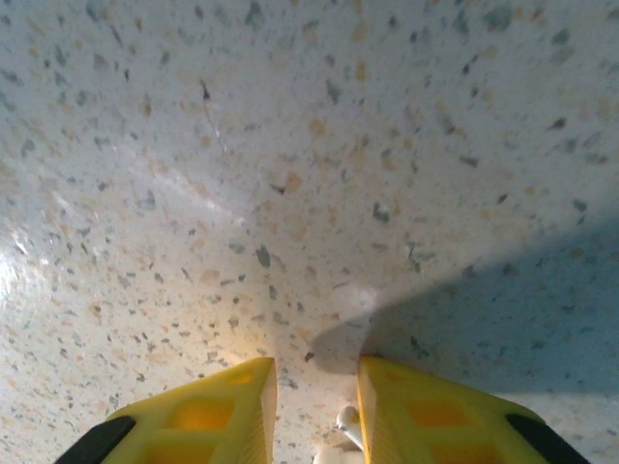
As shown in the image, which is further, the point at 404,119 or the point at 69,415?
the point at 69,415

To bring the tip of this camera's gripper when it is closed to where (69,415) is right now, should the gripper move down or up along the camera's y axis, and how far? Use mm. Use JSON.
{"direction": "down", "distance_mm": 26}

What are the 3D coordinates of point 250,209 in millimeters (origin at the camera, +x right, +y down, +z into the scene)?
(-12, -5, 76)

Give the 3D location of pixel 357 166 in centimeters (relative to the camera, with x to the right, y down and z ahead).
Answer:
(0.8, -1.2, 6.8)

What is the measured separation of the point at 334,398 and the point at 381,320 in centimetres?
3.0

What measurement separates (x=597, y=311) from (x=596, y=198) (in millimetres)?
25

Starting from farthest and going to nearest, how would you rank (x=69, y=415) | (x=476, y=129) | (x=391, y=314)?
(x=69, y=415)
(x=391, y=314)
(x=476, y=129)

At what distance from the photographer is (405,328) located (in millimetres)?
84

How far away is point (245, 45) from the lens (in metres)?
0.062

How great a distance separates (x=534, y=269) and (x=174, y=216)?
0.073m

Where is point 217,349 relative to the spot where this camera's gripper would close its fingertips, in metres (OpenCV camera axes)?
(-0.026, -0.005, 0.005)

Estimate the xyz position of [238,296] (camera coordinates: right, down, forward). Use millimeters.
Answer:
(-17, 14, 88)

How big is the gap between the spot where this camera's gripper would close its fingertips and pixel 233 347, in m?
0.022

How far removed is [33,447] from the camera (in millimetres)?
142

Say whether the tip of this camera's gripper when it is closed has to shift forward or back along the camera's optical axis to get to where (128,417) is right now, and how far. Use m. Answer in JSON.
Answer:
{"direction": "back", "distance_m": 0.030}

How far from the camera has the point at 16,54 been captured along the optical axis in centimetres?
6.9

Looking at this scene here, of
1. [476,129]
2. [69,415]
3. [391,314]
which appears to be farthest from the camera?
[69,415]

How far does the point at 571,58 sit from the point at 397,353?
6.5 centimetres

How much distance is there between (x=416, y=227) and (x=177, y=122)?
0.049 m

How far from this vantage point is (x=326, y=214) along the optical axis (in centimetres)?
7.4

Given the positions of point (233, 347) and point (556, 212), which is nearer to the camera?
point (556, 212)

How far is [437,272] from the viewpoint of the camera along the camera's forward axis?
0.248ft

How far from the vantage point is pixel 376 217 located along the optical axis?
0.072 m

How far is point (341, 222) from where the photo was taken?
0.243 feet

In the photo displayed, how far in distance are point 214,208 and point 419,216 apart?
0.041 meters

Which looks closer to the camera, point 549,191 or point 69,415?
point 549,191

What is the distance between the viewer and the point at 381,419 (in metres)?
0.065
